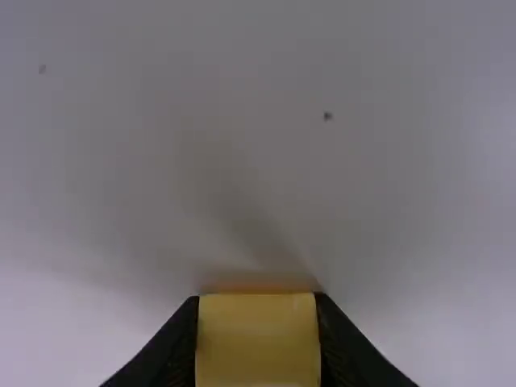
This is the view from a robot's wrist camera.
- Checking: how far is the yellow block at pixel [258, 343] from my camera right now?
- 8.1 centimeters.
